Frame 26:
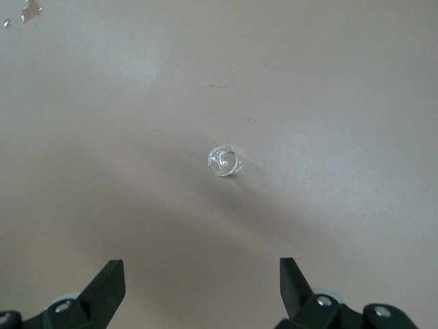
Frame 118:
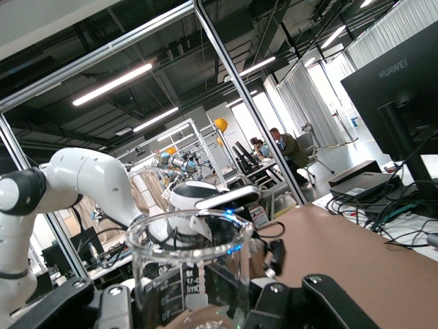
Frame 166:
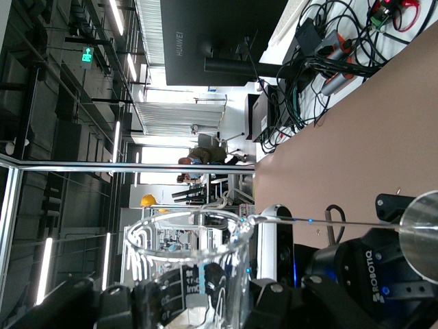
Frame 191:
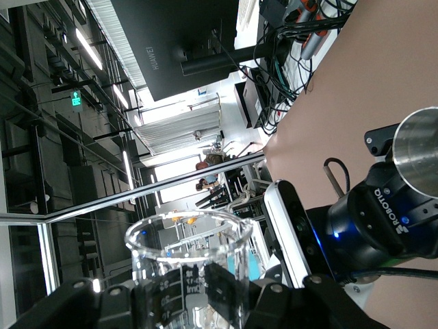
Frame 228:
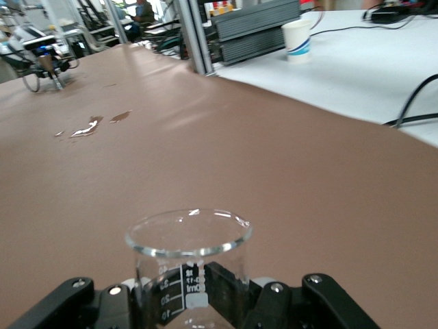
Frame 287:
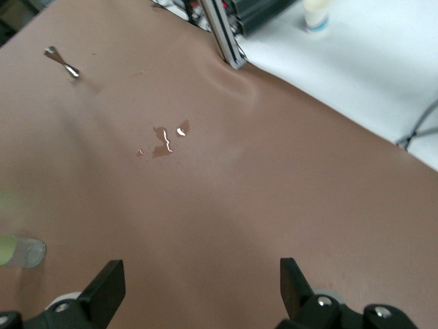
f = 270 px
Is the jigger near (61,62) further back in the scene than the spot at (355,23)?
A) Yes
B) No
A
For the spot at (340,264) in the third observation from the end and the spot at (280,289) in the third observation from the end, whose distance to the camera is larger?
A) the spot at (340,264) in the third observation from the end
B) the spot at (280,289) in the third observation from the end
A
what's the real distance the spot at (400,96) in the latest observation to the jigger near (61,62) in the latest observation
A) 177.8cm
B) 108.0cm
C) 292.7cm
B
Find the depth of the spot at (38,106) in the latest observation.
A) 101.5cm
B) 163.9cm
A
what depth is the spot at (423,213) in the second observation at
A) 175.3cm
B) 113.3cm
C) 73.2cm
C
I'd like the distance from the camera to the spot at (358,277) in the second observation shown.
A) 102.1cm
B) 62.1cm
B
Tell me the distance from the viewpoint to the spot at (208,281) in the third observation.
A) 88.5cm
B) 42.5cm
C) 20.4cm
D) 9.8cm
D
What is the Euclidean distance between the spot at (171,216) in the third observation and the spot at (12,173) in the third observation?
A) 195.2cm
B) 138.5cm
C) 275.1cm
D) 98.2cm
B
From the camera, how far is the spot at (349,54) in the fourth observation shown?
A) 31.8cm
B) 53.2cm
B
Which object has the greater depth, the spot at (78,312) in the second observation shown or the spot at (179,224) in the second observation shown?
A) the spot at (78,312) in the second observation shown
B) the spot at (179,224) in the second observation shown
B
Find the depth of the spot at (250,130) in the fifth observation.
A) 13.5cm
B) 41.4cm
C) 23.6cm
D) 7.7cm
B
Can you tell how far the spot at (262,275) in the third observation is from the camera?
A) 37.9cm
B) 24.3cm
B
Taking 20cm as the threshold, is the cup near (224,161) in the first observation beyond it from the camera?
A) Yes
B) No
A
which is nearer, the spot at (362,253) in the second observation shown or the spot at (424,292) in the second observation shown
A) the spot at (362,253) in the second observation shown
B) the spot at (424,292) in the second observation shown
B
